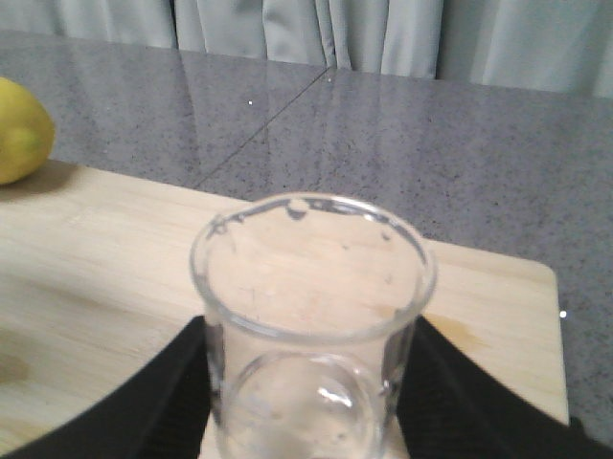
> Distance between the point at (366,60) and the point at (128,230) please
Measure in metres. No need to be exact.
around 0.37 meters
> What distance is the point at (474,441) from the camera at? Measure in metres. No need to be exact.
around 0.07 meters
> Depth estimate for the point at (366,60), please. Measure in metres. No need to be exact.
around 0.53 meters
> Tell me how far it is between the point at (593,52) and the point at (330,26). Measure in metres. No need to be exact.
around 0.26 meters
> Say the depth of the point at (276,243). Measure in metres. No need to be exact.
around 0.12 meters
